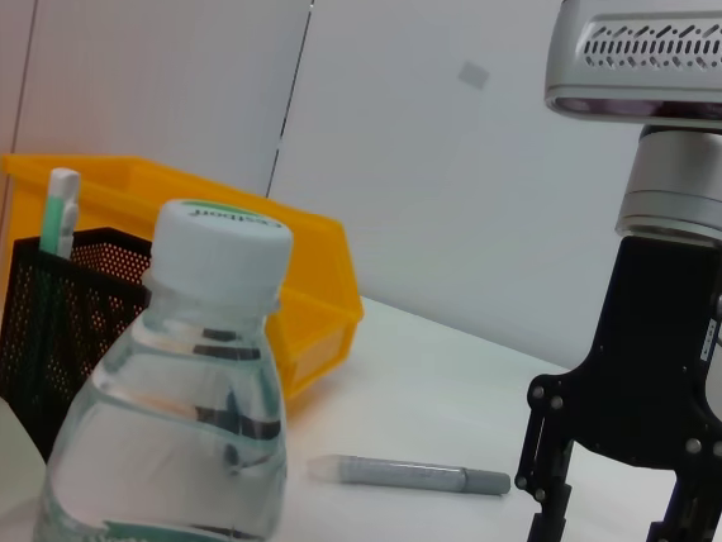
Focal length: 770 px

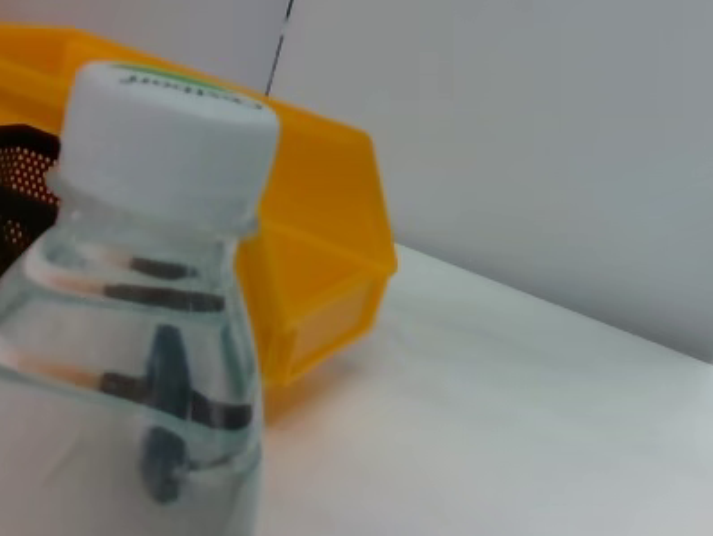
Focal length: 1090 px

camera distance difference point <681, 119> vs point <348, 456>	289 mm
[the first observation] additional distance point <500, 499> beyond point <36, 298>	121 mm
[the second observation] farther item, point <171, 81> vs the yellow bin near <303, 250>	the yellow bin near <303, 250>
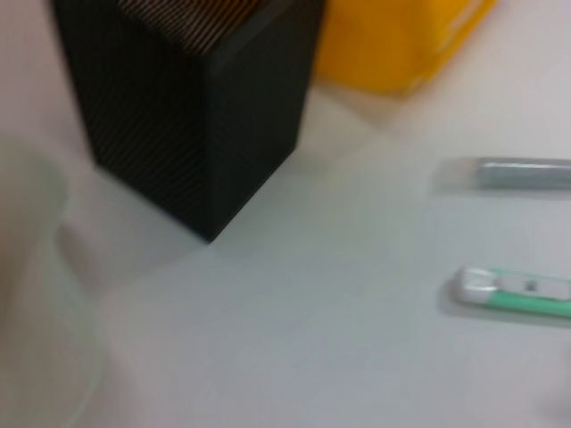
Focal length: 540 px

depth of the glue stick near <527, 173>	281 mm
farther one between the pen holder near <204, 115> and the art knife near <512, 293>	the art knife
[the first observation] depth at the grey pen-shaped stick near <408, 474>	458 mm
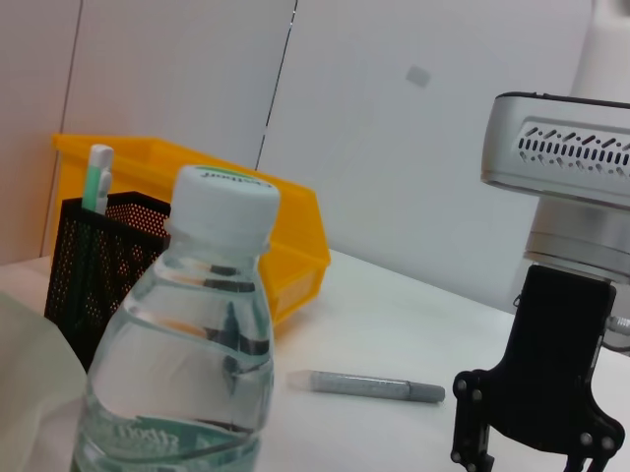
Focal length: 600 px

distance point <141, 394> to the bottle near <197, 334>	22 mm
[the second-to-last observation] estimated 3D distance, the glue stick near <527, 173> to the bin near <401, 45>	97 mm
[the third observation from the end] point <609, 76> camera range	779 mm
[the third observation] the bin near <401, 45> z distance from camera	248 mm
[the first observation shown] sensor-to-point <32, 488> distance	273 mm
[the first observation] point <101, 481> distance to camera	167 mm
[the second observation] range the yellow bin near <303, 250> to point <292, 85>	353 mm
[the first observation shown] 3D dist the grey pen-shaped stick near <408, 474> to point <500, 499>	63 mm
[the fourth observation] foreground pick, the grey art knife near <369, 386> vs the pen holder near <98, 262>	the pen holder
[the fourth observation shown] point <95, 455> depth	174 mm
